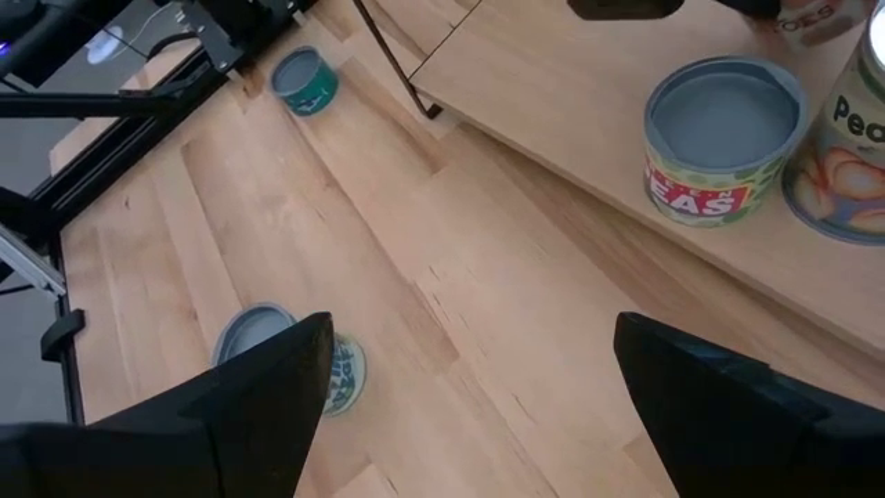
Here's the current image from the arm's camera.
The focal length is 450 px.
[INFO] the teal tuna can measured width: 6.9 centimetres
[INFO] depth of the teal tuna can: 45.4 centimetres
